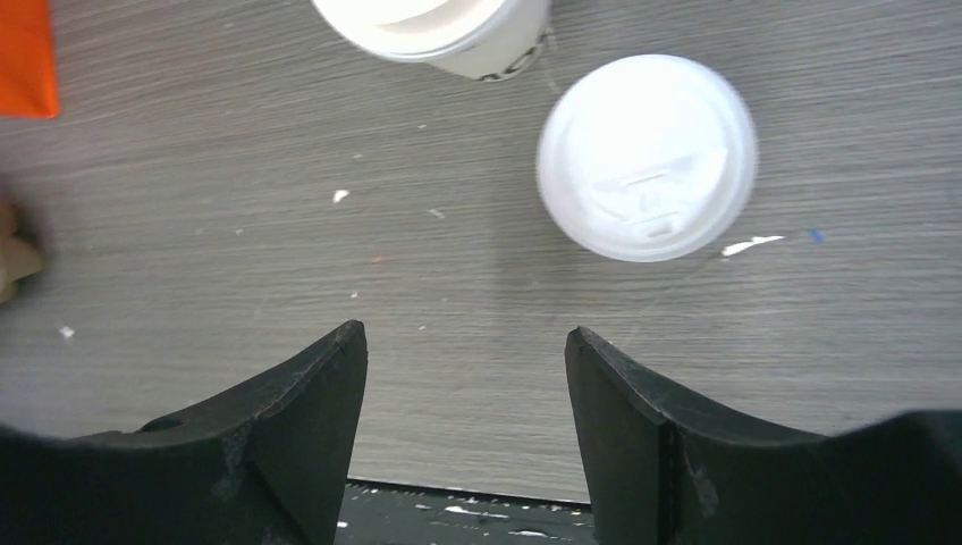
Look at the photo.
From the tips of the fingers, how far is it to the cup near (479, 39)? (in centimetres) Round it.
I'd put it at 10 centimeters.

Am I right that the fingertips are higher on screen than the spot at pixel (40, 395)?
Yes.

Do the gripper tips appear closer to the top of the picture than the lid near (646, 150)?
No.

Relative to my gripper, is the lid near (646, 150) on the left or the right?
Easy: right.

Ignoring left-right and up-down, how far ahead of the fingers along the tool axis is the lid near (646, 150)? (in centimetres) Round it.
11 centimeters more.

